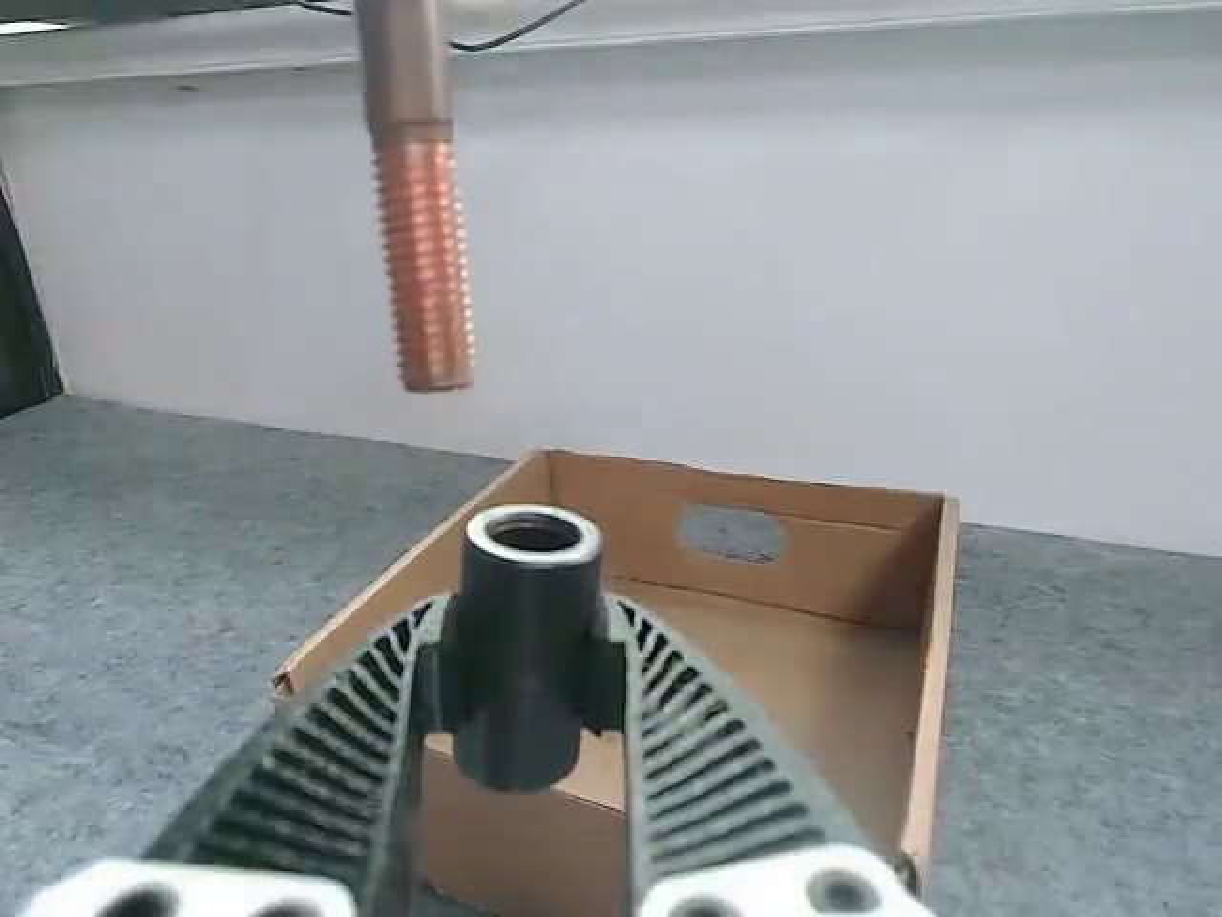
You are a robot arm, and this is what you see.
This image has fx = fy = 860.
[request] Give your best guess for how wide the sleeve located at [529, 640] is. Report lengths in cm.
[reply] 2.1
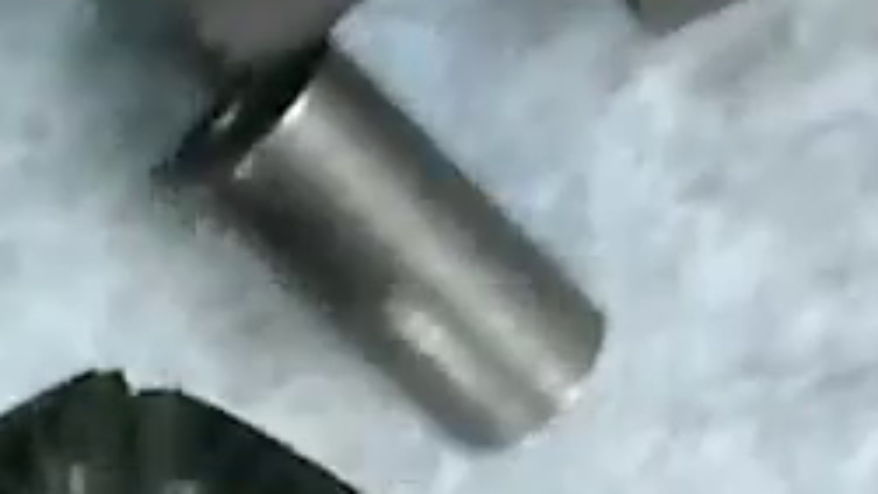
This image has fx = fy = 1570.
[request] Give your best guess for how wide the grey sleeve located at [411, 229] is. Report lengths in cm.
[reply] 1.5
